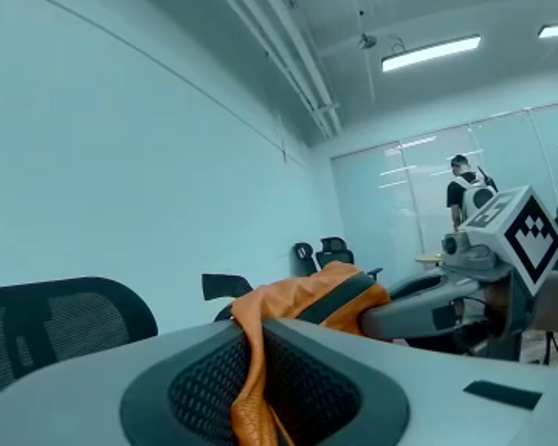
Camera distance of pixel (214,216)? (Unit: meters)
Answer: 1.268 meters.
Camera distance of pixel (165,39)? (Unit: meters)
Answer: 1.037 meters.
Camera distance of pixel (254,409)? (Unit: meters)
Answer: 0.084 meters.
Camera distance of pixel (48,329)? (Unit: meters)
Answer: 0.234 meters.
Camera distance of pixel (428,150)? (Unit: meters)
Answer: 3.233 meters.
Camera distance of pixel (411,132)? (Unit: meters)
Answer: 3.305 meters.
